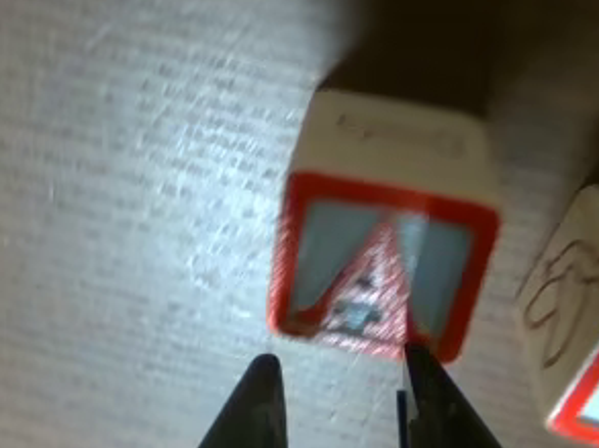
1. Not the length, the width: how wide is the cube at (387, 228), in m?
about 0.028 m
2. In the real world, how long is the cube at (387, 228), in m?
about 0.040 m
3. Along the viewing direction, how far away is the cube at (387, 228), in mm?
about 90 mm
